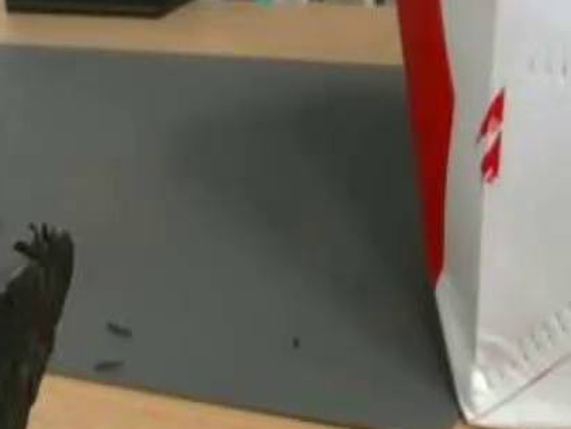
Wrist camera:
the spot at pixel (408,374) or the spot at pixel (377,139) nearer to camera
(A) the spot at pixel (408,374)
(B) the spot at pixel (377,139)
(A)

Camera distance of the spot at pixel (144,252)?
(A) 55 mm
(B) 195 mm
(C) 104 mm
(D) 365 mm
(D)

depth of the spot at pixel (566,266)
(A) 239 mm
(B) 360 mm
(A)

